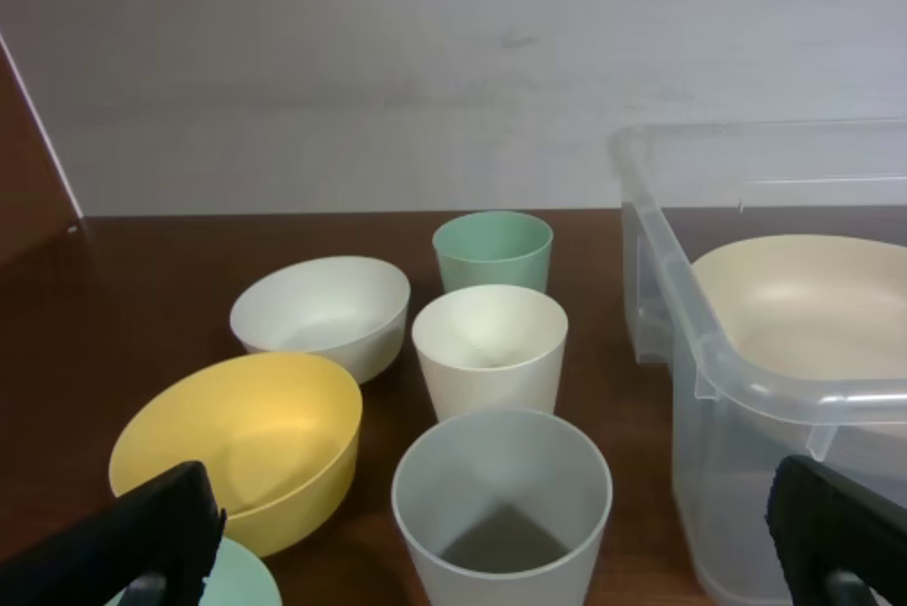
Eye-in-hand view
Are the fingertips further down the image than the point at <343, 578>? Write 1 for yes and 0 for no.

0.

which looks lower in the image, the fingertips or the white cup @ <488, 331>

The fingertips.

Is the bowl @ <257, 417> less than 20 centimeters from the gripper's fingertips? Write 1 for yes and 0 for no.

0

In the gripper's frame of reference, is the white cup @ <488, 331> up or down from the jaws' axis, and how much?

4 inches down.

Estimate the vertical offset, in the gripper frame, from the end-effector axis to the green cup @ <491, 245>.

3 inches down.

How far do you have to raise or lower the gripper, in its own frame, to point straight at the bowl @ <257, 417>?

6 inches down.

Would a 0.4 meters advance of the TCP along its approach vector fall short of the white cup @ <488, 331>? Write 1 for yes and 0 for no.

0

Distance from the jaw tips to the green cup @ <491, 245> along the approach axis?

Approx. 12 inches.

